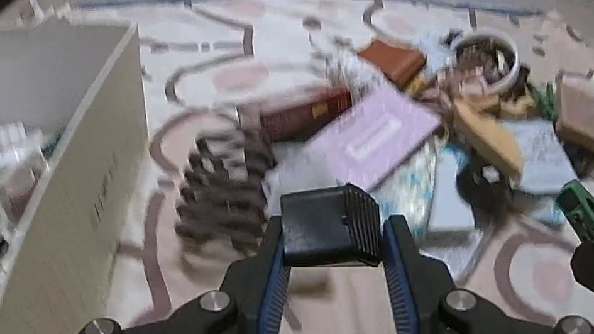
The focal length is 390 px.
I'm about to grab the black block. How wide is it?
I'd say 0.030 meters.

What is the distance between the camera and the white box?
I'd estimate 0.236 meters.

How far does the camera sit from the black block?
Depth: 0.107 meters.

